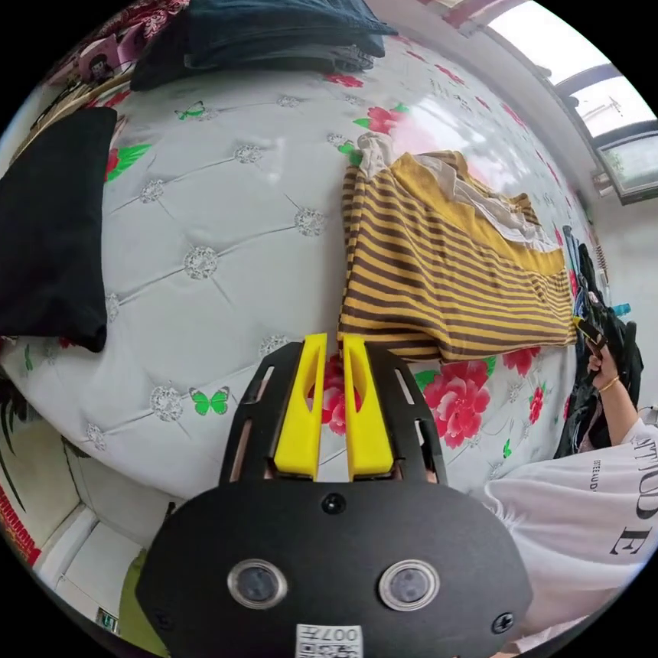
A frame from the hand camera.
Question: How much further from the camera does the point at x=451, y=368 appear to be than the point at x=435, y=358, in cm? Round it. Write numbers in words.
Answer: Four centimetres

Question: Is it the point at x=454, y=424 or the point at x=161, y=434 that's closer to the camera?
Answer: The point at x=161, y=434

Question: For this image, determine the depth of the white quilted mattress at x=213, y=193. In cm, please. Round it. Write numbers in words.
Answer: Seventeen centimetres

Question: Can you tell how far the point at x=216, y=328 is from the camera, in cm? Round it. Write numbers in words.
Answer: Sixteen centimetres

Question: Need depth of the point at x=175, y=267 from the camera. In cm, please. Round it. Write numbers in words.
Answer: Sixteen centimetres

